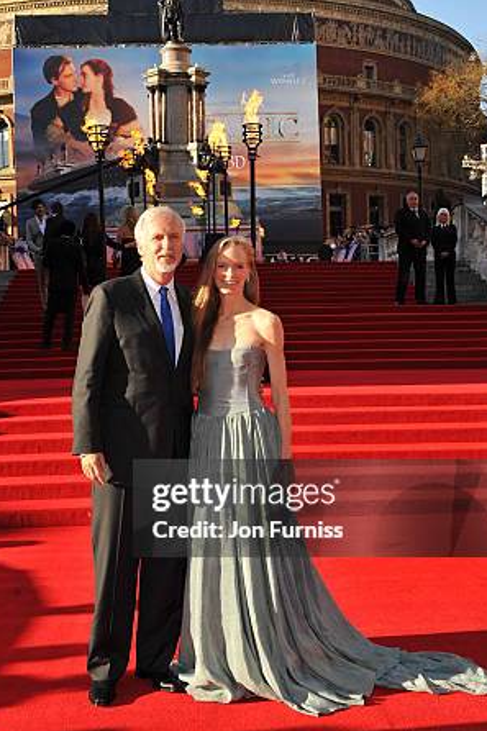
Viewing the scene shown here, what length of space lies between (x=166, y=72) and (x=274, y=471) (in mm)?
27148

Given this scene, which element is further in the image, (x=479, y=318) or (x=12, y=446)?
(x=479, y=318)

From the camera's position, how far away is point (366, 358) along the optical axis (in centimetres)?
1327

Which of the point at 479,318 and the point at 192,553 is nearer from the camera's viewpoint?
the point at 192,553

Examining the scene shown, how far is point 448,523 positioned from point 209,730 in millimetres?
2881

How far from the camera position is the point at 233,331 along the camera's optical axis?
4366 mm

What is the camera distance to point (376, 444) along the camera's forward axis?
29.5 ft

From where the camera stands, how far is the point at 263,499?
430 cm

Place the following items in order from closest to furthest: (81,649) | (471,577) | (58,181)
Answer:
(81,649) → (471,577) → (58,181)

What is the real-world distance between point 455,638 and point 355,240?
3252 centimetres

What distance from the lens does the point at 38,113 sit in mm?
51663

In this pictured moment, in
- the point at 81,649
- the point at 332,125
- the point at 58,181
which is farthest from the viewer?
the point at 332,125

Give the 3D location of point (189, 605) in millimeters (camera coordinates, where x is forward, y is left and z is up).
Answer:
(4372, 228, -1008)

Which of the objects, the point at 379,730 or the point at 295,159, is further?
the point at 295,159

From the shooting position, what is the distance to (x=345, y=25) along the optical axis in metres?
66.4

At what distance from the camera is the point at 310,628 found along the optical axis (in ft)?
14.5

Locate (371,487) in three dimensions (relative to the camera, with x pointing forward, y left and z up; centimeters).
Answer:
(569, -70, -66)

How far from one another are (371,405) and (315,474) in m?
5.20

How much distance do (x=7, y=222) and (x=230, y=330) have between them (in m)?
53.2

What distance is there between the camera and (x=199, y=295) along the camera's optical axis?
440 centimetres

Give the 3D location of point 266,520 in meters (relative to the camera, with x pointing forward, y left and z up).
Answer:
(4.29, -0.09, -0.64)

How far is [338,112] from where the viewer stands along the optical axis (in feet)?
222

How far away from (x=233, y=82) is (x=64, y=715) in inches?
2016
